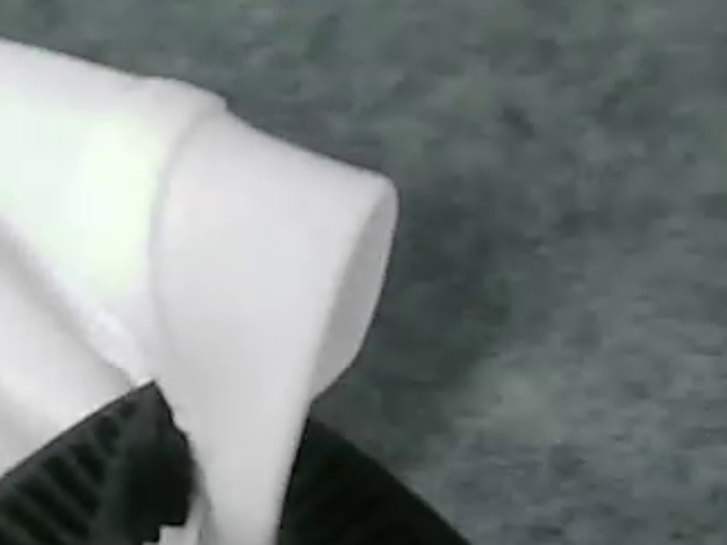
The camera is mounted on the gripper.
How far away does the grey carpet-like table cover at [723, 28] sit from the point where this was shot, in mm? 114 mm.
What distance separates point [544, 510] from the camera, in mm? 144 mm.
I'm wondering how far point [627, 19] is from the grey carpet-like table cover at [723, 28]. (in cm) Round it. 1 cm.
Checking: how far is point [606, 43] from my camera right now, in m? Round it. 0.11 m.
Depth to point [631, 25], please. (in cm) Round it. 11 cm.
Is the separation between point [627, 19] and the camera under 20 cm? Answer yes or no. Yes.
